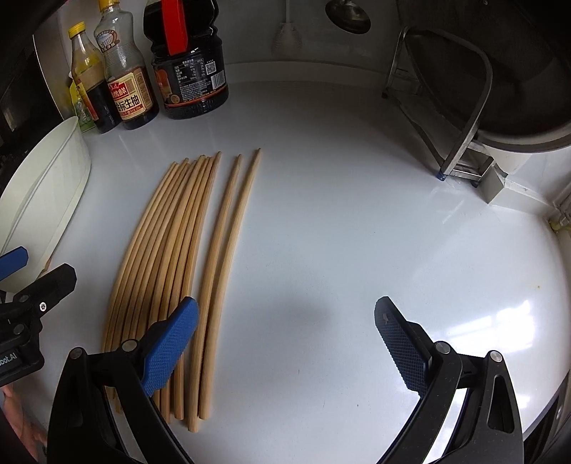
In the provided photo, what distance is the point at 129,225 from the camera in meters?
0.170

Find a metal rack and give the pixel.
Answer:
(453, 107)

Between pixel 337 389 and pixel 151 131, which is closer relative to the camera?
pixel 337 389

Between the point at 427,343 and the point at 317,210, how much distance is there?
0.438 ft

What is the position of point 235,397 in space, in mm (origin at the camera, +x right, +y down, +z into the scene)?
(-33, 98, 112)

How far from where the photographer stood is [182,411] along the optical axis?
0.102m

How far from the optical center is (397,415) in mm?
103

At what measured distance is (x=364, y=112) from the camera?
0.266m

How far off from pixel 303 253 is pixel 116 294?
6.20 inches

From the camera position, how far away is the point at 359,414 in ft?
0.347

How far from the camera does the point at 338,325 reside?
0.136 metres

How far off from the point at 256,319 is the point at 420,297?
12.5cm

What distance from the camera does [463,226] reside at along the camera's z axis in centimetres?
17.7

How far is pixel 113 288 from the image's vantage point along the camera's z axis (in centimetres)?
14.0

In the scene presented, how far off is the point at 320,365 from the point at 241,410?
60 millimetres

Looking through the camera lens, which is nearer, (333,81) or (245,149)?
(245,149)

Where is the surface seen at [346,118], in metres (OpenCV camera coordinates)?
(0.080, -0.167, 0.253)

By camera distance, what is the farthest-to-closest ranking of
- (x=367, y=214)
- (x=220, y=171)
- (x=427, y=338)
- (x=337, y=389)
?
(x=220, y=171), (x=367, y=214), (x=337, y=389), (x=427, y=338)
